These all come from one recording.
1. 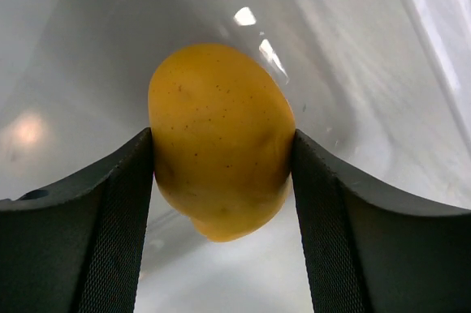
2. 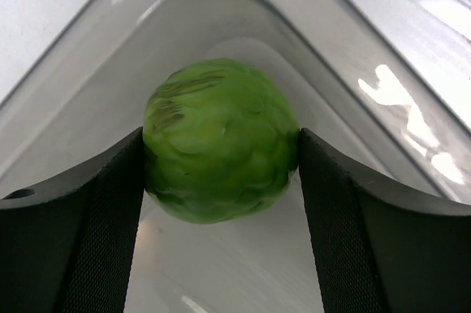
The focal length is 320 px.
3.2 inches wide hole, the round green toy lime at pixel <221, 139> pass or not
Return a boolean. True
